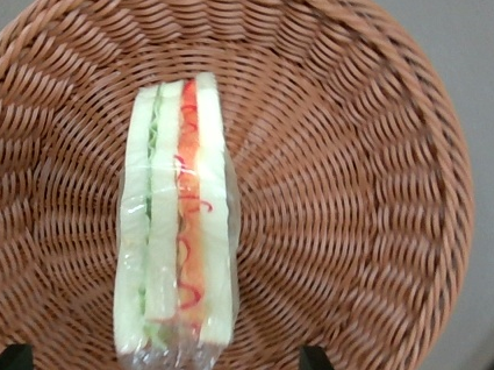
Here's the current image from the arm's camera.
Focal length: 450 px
Horizontally in the frame, is the hand to the right or left of the basket at x=351, y=214?
left
Where the basket at x=351, y=214 is the reference, is the sandwich right or left of it in the photo?
left
